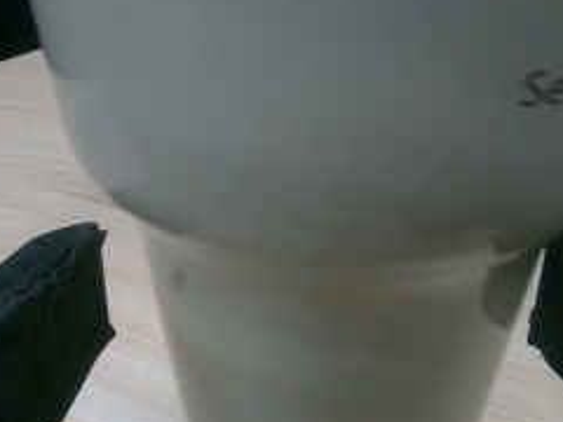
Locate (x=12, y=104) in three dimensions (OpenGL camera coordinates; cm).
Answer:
(-25.7, 10.2, -48.0)

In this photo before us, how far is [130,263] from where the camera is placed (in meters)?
0.283

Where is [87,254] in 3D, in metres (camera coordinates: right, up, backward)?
(-0.030, -0.007, -0.077)

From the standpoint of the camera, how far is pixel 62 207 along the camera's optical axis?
0.329 meters

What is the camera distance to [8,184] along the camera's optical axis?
356 millimetres

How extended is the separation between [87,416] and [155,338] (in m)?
0.046

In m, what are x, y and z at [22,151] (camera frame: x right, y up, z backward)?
(-0.206, 0.047, -0.398)

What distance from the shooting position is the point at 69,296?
71 millimetres

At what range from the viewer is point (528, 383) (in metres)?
0.218

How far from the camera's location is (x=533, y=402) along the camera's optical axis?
21.0cm

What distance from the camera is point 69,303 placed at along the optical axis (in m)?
0.072

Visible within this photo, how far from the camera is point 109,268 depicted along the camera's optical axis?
27.9 centimetres

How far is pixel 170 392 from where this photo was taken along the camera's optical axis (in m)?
0.213
